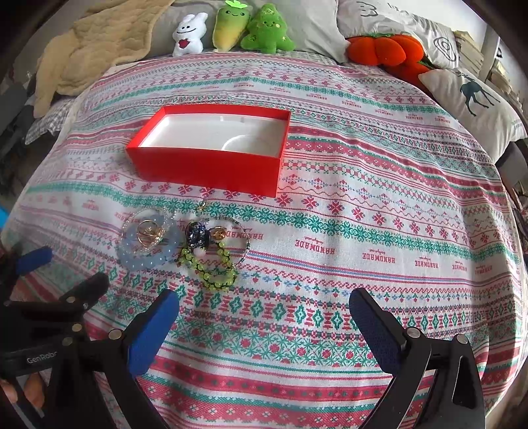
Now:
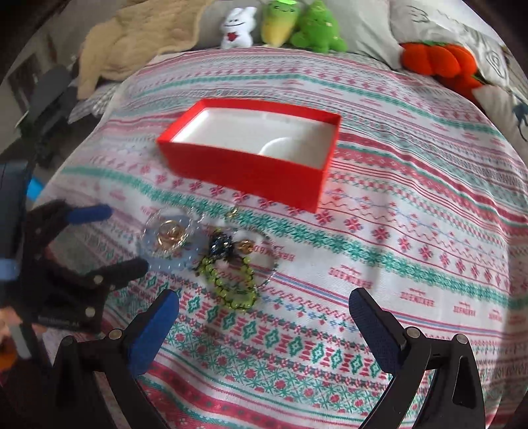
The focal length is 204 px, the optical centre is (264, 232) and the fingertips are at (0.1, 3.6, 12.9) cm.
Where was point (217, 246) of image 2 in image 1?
[194, 236]
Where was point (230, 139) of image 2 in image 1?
[192, 141]
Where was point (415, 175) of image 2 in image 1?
[361, 155]
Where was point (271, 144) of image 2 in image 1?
[230, 141]
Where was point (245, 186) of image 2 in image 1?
[210, 182]
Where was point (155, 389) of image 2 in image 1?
[159, 384]
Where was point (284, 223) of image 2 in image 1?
[249, 209]
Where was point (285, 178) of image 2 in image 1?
[246, 170]
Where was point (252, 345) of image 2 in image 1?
[241, 317]
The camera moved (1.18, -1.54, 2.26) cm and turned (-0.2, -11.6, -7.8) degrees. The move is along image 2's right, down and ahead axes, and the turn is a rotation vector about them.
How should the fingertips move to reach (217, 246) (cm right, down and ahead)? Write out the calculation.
In image 1: (194, 236)
Lens distortion: too large to triangulate
Depth by eye ≈ 17.5 cm
Right of the camera = (x - centre x) · depth / focal length = (217 - 264) · 17.5 / 204 = -4.0 cm
Down from the camera = (y - centre y) · depth / focal length = (246 - 232) · 17.5 / 204 = 1.2 cm
From the fingertips = (right, down, depth) - fingertips = (-4.0, 1.2, 17.5) - (0.1, 3.6, 12.9) = (-4.1, -2.4, 4.6) cm
If I closed now, would that point be between the fingertips? no
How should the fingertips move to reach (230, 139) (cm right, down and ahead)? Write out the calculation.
In image 1: (192, 141)
Lens distortion: too large to triangulate
Depth by eye ≈ 19.8 cm
Right of the camera ≈ -3.7 cm
Down from the camera ≈ -9.8 cm
From the fingertips = (right, down, depth) - fingertips = (-3.7, -9.8, 19.8) - (0.1, 3.6, 12.9) = (-3.8, -13.4, 6.9) cm
If I closed now, would that point be between the fingertips? no
